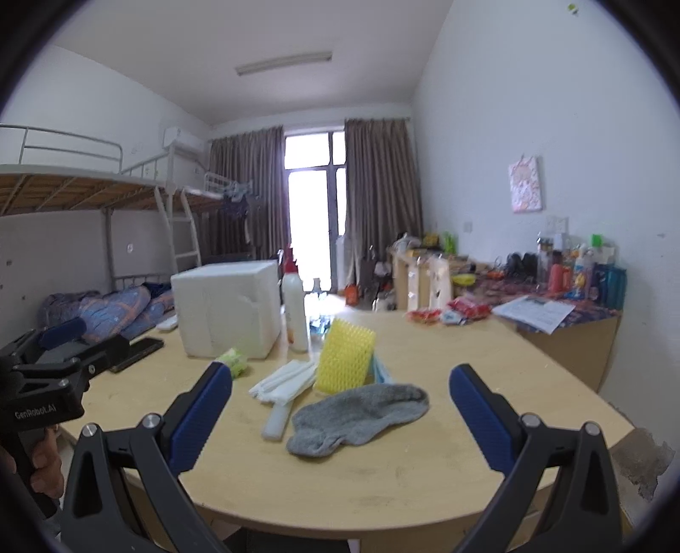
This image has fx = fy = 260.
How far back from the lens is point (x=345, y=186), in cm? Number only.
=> 378
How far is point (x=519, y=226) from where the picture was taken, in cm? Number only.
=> 125
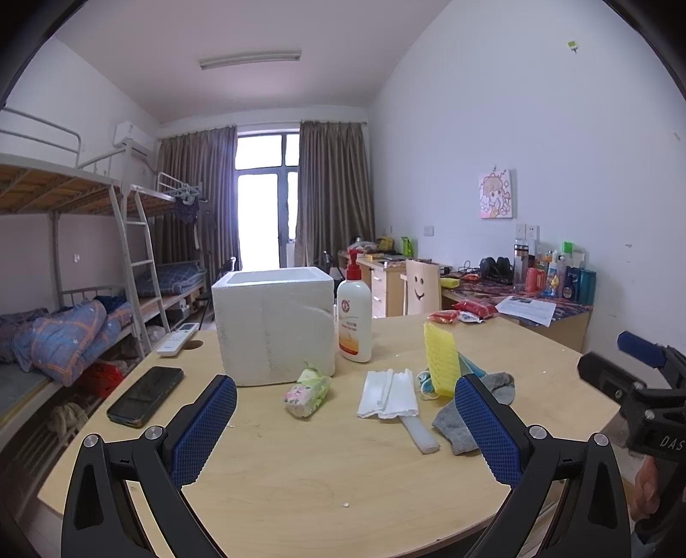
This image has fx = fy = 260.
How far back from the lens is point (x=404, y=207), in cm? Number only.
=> 274
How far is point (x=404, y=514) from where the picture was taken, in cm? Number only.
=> 17
